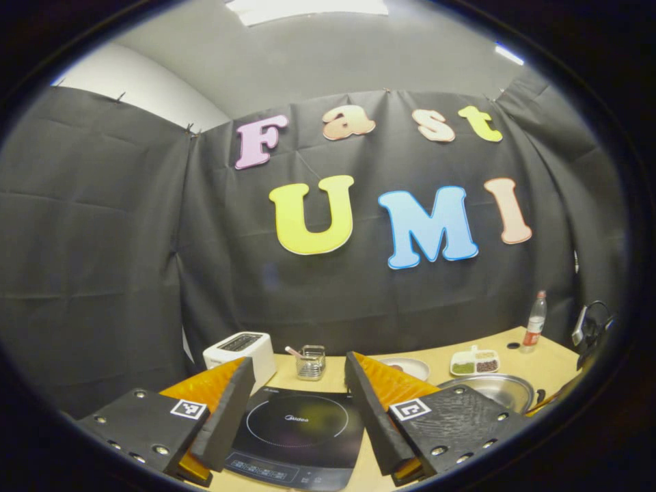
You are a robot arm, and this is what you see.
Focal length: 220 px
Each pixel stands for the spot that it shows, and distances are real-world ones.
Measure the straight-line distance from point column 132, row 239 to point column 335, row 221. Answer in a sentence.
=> The 3D distance between point column 132, row 239 and point column 335, row 221 comes to 34.4 inches.
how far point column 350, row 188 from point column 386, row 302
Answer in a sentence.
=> Point column 386, row 302 lies at a distance from point column 350, row 188 of about 20.2 inches.
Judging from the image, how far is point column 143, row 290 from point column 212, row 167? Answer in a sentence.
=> The Euclidean distance from point column 143, row 290 to point column 212, row 167 measures 31.2 inches.
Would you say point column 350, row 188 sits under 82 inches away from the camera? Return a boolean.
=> True
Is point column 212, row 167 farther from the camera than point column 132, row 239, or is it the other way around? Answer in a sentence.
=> Between point column 212, row 167 and point column 132, row 239, the one lying at greater depth is point column 212, row 167.
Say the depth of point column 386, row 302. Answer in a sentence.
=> The depth of point column 386, row 302 is 30.4 inches.
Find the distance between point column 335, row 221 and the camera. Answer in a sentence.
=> Seen from the camera, point column 335, row 221 lies at a depth of 32.3 inches.
